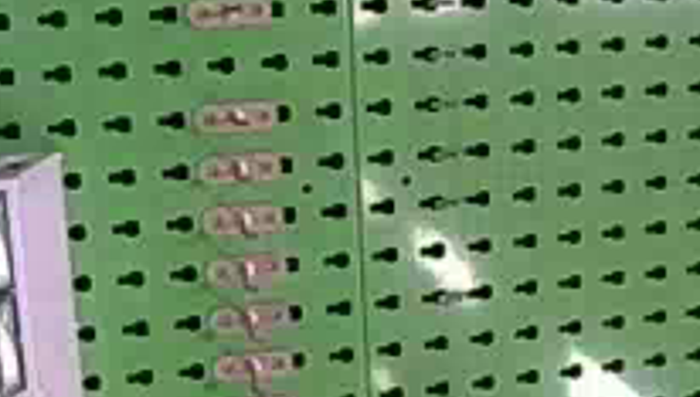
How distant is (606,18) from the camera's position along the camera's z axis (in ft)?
2.416

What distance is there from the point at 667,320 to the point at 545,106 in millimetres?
280

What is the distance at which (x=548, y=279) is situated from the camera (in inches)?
30.85

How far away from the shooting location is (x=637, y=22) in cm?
74.3

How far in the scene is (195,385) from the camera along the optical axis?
29.06 inches

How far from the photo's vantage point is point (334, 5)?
703mm

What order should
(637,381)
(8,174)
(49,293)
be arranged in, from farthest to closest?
1. (637,381)
2. (49,293)
3. (8,174)

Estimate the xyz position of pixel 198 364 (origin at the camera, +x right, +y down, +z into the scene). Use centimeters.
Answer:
(-15.2, 16.5, 75.0)

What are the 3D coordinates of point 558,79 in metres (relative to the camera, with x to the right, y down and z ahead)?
(0.212, -0.122, 0.741)

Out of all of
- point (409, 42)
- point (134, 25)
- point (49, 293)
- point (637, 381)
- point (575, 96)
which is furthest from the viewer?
point (637, 381)

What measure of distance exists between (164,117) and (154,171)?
0.052 meters

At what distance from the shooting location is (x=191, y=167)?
69.3cm

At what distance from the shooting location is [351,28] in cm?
69.4

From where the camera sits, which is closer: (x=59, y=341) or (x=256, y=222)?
(x=59, y=341)

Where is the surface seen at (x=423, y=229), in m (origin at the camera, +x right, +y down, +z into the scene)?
(0.073, 0.029, 0.747)

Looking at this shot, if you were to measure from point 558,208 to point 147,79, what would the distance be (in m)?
0.433

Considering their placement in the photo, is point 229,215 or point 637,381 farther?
point 637,381

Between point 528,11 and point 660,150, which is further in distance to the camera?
point 660,150

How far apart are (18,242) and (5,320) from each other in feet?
0.188

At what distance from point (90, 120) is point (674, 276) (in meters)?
0.627

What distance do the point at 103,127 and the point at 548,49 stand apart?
0.441m

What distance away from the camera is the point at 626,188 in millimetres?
778

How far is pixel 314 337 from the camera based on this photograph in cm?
75.0
